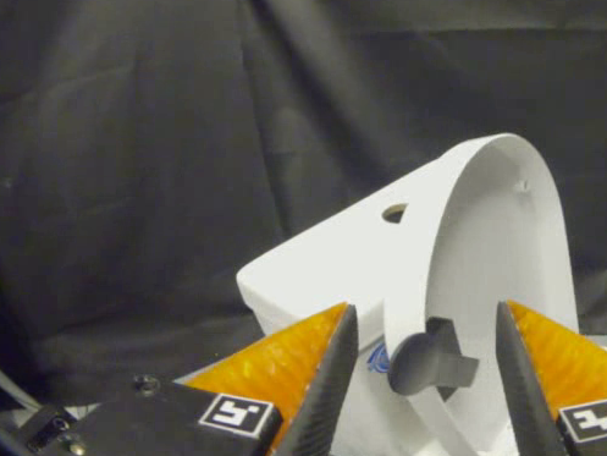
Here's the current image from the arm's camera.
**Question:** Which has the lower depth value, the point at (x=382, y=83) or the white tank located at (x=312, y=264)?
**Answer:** the white tank located at (x=312, y=264)

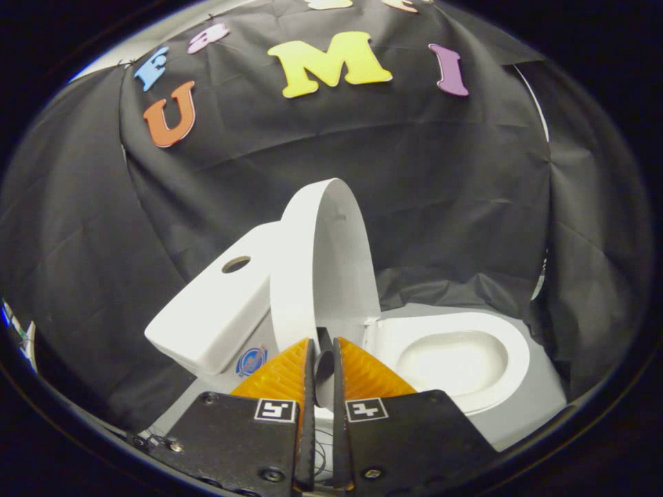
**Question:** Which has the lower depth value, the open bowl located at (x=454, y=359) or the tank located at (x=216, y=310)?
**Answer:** the tank

